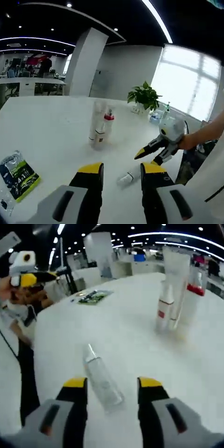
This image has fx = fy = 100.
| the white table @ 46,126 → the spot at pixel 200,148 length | 181.0 cm |
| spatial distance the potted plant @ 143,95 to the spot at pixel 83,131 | 79.5 cm |
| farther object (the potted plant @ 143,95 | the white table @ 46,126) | the potted plant |
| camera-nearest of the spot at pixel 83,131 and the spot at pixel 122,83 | the spot at pixel 83,131 |
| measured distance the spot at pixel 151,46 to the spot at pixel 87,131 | 310.2 cm |
